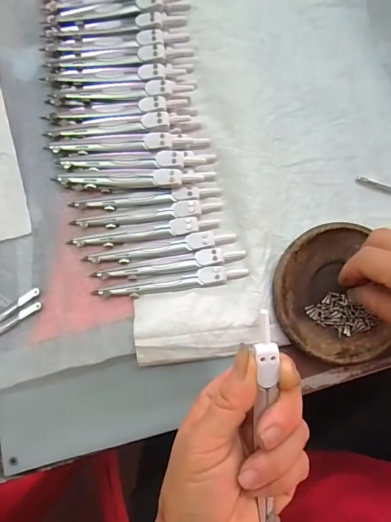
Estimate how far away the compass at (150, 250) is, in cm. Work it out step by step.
Endpoints: (93, 263), (233, 234)
Actual span ≈ 12.3 cm
Span in pixels = √((233 − 93)² + (263 − 234)²) = 143 px
Focal length ≈ 390 px
Distance from the camera = focal length × actual span ÷ span in pixels = 390 × 12.3 ÷ 143 = 33.5 cm
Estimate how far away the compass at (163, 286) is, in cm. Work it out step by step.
Endpoints: (92, 293), (249, 271)
Actual span ≈ 13.3 cm
Span in pixels = √((249 − 92)² + (293 − 271)²) = 159 px
Distance from the camera = focal length × actual span ÷ span in pixels = 390 × 13.3 ÷ 159 = 32.6 cm
